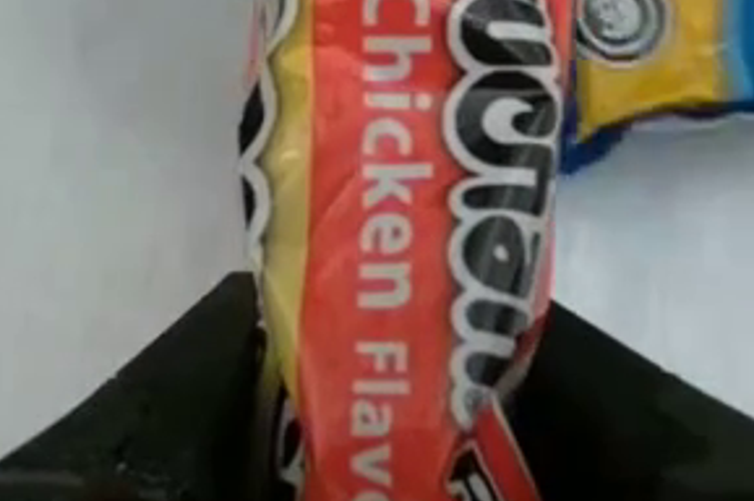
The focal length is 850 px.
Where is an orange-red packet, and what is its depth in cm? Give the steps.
Location: (410, 50)
Edges: (243, 152), (556, 155)
Apparent size = √((556 − 243)² + (155 − 152)²) = 313 px
Real size ≈ 2.8 cm
Distance from the camera = focal length × real size / apparent size = 850 × 2.8 / 313 = 7.6 cm
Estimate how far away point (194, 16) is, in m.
0.217
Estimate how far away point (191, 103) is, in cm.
20.8
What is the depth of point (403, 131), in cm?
7.2
